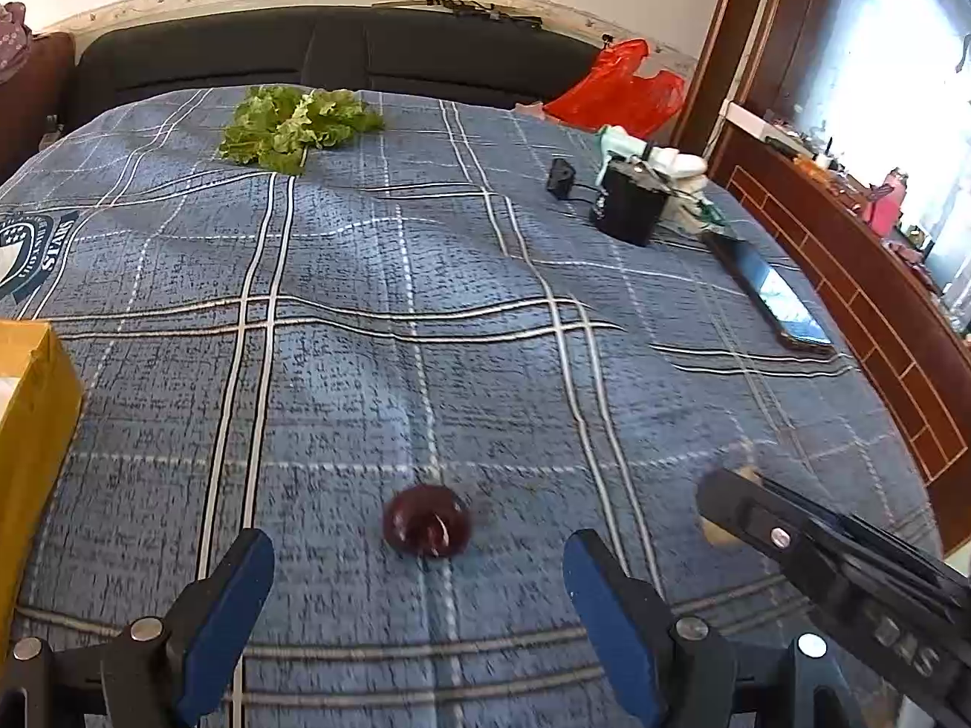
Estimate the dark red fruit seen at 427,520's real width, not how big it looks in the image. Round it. 3 centimetres
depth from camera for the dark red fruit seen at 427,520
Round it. 14 centimetres
